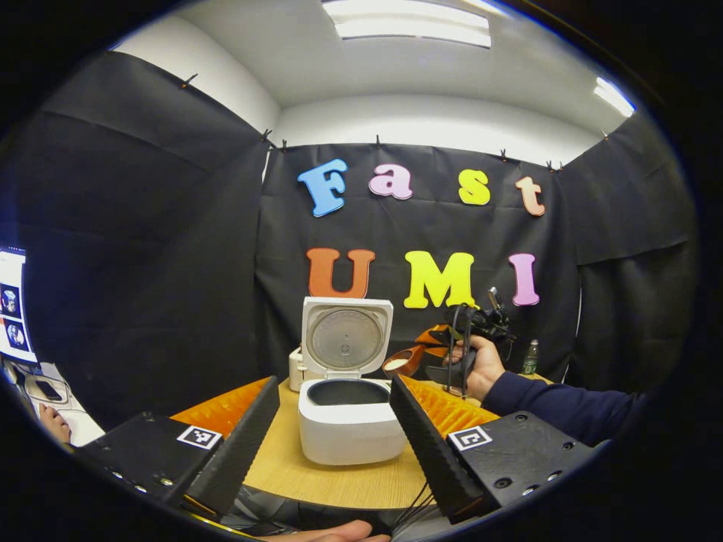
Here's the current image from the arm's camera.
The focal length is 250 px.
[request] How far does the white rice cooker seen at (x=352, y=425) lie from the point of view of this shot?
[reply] About 0.324 m from the camera.
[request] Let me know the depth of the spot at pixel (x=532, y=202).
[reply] Roughly 1.074 m from the viewpoint.
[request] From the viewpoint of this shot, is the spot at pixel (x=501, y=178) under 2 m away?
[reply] Yes
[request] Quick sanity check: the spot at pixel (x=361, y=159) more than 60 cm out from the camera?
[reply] Yes
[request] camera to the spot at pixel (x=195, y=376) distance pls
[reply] Roughly 0.672 m.
